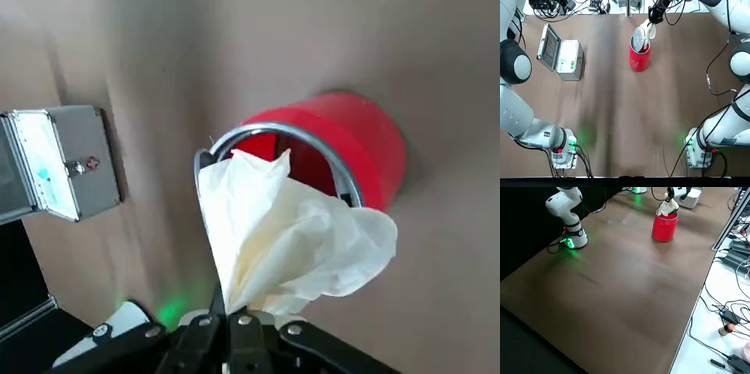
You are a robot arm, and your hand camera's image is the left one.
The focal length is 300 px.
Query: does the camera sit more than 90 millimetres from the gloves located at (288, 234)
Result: Yes.
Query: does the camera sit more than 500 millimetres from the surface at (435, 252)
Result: No.
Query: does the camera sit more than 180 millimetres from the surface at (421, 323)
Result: Yes.
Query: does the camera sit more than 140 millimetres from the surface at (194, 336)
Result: No.
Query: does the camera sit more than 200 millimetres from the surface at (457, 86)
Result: Yes.
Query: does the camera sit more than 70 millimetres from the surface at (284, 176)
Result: Yes.
